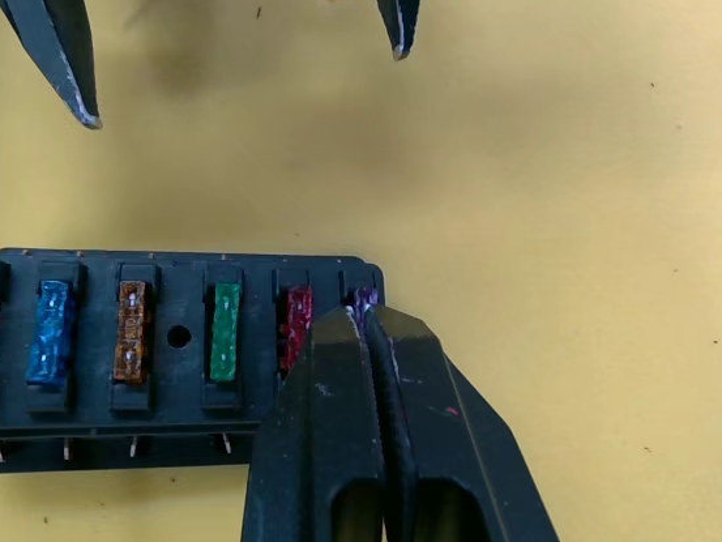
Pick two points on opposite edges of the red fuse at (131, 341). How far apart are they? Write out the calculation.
Actual size ≈ 2.1 cm
Opposite edges: (129, 383), (136, 281)
Size in pixels = √((136 - 129)² + (383 - 281)²) = 102 px
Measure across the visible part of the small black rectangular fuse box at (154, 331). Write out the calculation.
Actual size ≈ 4.9 cm
Opposite edges: (154, 252), (154, 465)
Size in pixels = 465 - 252 = 213 px
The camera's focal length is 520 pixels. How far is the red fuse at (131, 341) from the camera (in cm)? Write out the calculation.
Distance from the camera = focal length × actual size / size in pixels = 520 × 2.1 / 102 = 10.7 cm
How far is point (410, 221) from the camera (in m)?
0.143
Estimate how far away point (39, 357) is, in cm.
10.1
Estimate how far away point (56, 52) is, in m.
0.111
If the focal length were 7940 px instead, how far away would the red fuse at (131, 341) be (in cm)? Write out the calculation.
Distance from the camera = focal length × actual size / size in pixels = 7940 × 2.1 / 102 = 163.5 cm
